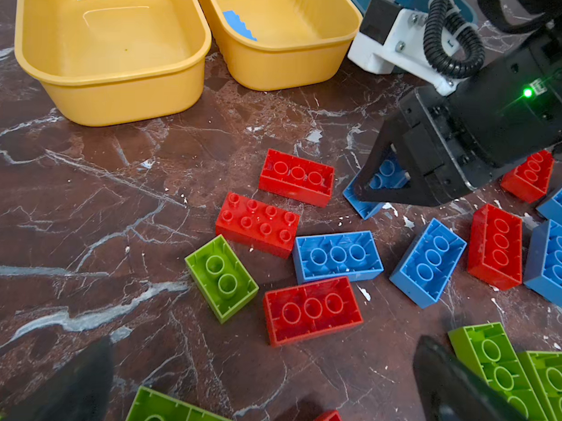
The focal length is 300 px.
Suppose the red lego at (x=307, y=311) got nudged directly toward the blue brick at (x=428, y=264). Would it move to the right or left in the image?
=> right
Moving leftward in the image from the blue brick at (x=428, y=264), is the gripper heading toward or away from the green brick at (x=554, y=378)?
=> away from
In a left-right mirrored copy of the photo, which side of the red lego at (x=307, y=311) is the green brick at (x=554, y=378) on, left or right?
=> left
